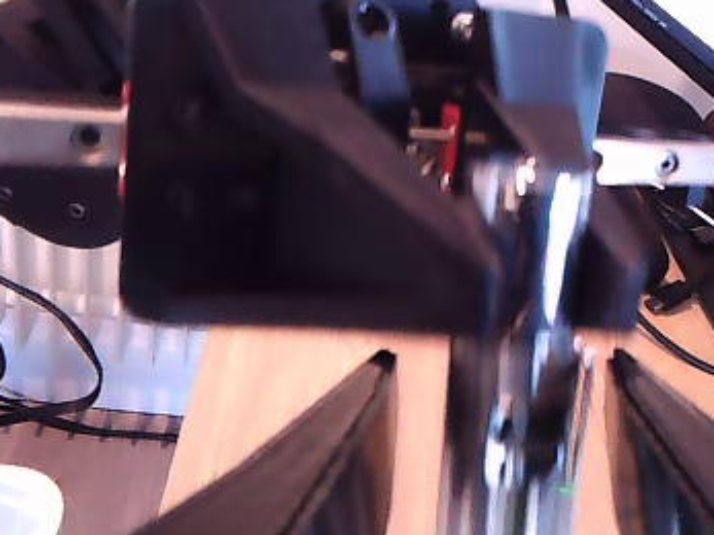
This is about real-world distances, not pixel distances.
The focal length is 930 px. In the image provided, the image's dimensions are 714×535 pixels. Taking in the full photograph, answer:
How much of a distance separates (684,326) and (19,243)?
898mm

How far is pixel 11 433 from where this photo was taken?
152.2 centimetres

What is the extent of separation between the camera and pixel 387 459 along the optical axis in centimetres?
12.4

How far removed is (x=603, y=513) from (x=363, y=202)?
1.650 ft

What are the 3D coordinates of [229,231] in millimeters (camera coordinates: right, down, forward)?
(-22, -6, 168)

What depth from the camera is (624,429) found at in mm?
115

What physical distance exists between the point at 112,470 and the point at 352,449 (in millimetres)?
1473

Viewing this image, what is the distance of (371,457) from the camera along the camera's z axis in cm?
11.4

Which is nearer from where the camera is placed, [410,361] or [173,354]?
[410,361]

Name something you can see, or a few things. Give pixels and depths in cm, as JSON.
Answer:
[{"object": "laser pointer", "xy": [525, 367], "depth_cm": 11.5}]

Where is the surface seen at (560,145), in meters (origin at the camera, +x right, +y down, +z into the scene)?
(0.029, -0.017, 0.131)

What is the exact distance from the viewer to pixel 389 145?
0.135 m

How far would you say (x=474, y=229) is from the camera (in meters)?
0.113

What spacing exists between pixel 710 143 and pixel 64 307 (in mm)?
1248

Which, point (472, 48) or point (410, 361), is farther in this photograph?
point (410, 361)

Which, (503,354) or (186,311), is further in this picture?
(186,311)

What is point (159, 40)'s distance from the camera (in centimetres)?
16.1

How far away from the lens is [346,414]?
0.365ft
